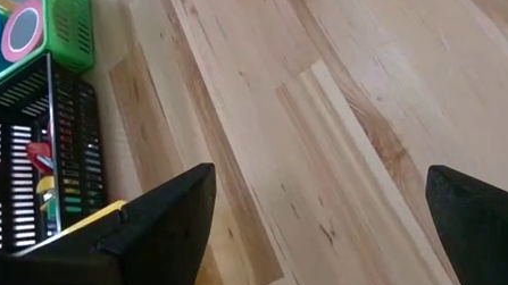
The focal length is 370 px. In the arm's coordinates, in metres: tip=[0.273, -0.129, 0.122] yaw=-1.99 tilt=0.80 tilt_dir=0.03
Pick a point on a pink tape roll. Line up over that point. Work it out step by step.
Pink tape roll: at (23, 26)
Where the gripper would land: (392, 222)
Error right in the picture: about -0.292 m
Error up in the picture: about 0.174 m
Picture right, in the arm's axes = (cos(yaw), sin(yaw)) = (cos(-1.99), sin(-1.99)) = (-0.407, -0.913)
Picture up, in the arm's axes = (-sin(yaw), cos(yaw)) = (0.913, -0.407)
Move = error right * picture right + error up * picture up = -0.292 * (-0.407, -0.913) + 0.174 * (0.913, -0.407) = (0.278, 0.196) m
New position = tip + move = (0.273, -0.129) + (0.278, 0.196) = (0.551, 0.067) m
Distance to move = sqrt(0.278^2 + 0.196^2) = 0.340 m
Already lined up (within 0.02 m)? 0.340 >= 0.02, so no
